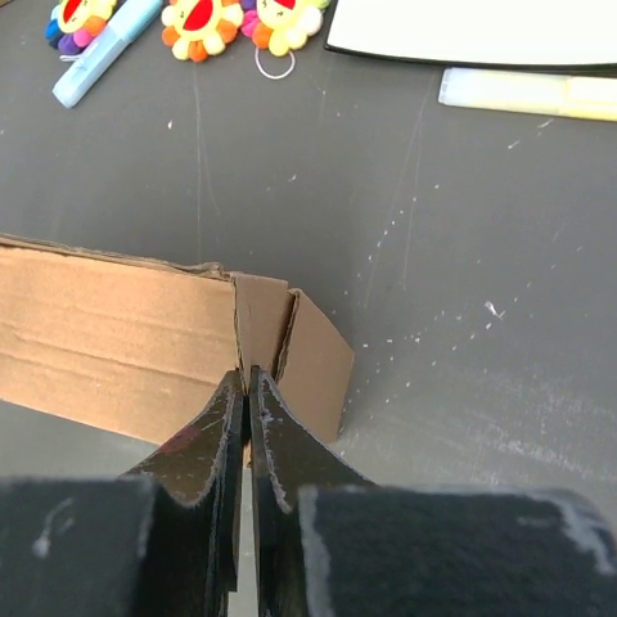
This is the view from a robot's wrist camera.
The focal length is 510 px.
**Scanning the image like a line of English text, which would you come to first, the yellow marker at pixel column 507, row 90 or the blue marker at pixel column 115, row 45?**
The blue marker.

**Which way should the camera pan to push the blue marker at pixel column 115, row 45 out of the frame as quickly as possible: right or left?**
Right.

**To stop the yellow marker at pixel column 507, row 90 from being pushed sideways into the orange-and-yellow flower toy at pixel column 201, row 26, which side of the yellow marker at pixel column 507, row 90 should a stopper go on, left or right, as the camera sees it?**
Left.

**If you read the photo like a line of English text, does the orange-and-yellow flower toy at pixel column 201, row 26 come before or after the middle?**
Before.

